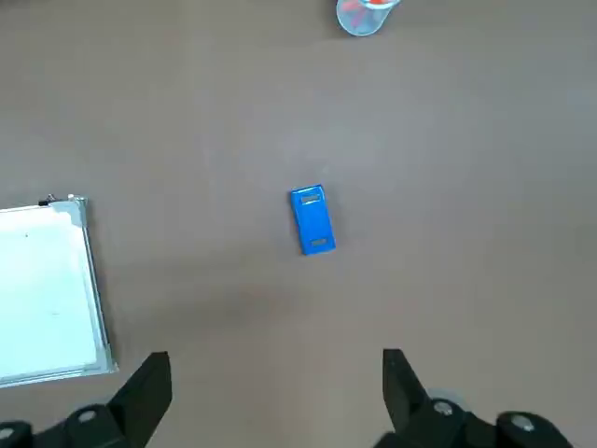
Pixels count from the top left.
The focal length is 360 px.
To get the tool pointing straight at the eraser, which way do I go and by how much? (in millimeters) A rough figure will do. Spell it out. right by thirty millimetres; up by fourteen millimetres
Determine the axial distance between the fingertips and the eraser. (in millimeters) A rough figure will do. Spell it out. four hundred thirty-six millimetres
